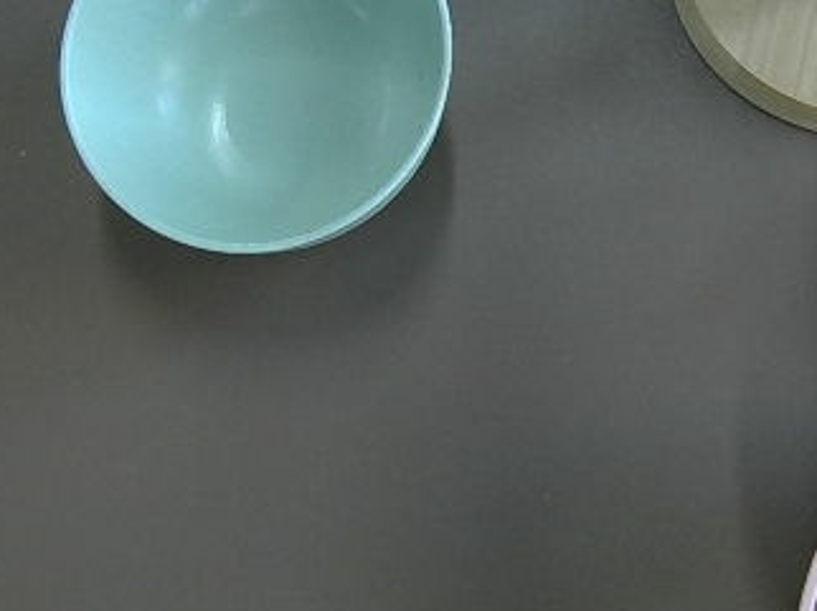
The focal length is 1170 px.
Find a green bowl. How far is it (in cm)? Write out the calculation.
Pixel: (257, 59)
Endpoints: (62, 60), (450, 60)
Apparent size = 450 − 62 = 388 px
True size ≈ 13.3 cm
Depth = focal length × true size / apparent size = 1170 × 13.3 / 388 = 40.1 cm
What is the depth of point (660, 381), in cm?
42.3
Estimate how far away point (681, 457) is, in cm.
41.9
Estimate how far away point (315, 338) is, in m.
0.437
